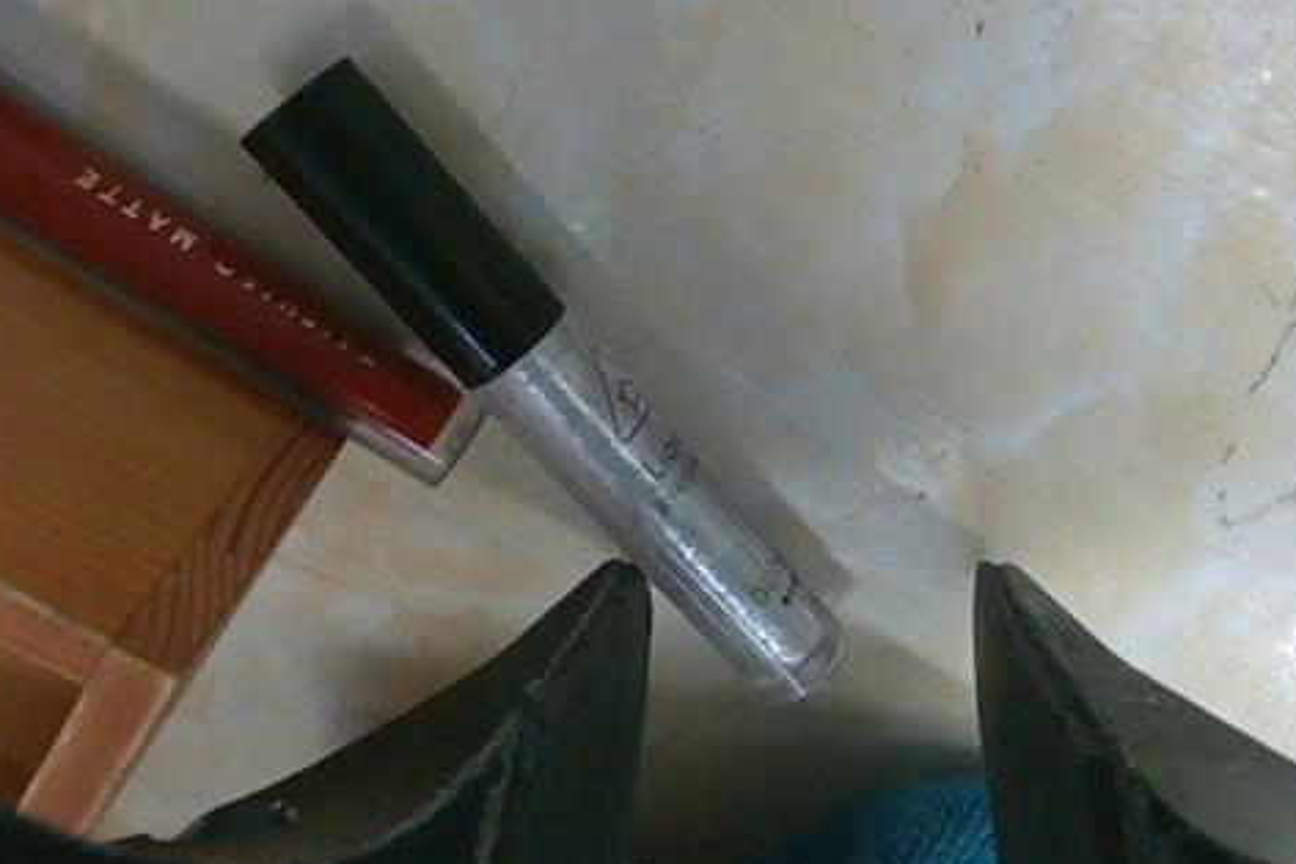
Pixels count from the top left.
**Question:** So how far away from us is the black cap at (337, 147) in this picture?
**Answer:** About 5 inches

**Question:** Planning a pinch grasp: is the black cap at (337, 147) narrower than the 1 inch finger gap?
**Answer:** Yes

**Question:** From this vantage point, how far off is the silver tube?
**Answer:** About 5 inches

